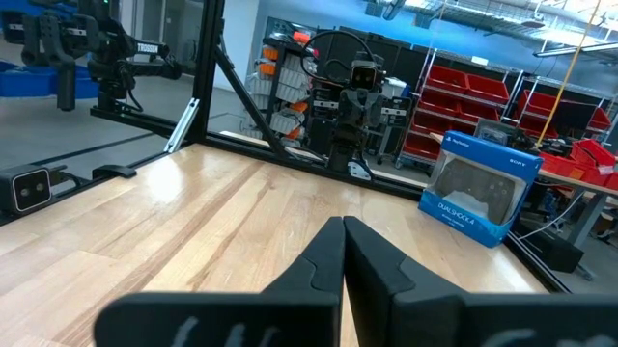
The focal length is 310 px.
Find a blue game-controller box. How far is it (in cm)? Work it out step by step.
Pixel: (484, 174)
Opposite edges: (462, 232), (495, 143)
Size in the image = sqrt((495 - 462)^2 + (232 - 143)^2) = 95 px
Physical size: about 18.6 cm
Depth = focal length * physical size / size in the image = 310 * 18.6 / 95 = 60.7 cm
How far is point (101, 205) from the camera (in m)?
0.421
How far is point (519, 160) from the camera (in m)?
0.544
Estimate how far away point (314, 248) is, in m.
0.077
